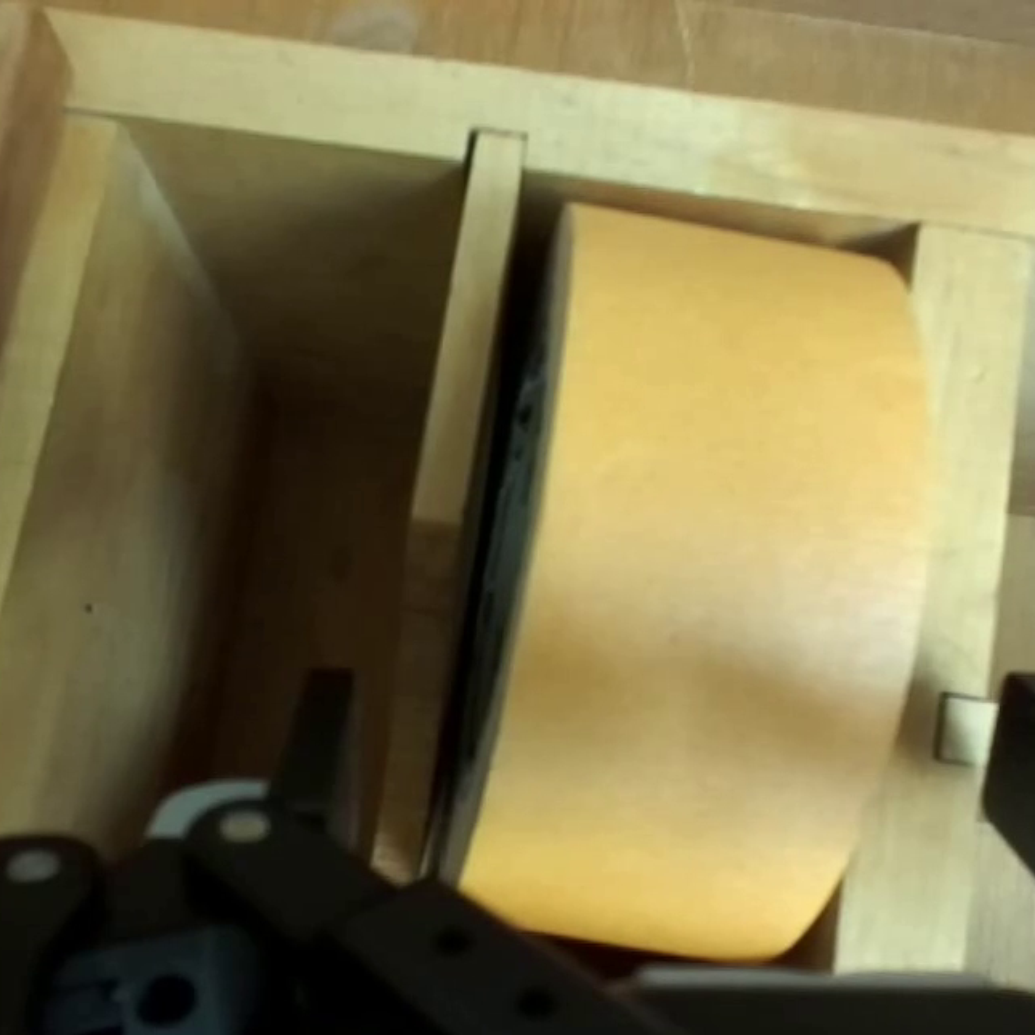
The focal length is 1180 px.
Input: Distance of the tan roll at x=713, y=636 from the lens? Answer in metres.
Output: The camera is separated from the tan roll at x=713, y=636 by 0.153 metres.
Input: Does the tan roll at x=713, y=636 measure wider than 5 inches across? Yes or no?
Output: no
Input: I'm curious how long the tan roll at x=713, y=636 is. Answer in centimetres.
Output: In real life, the tan roll at x=713, y=636 is about 10.8 centimetres long.
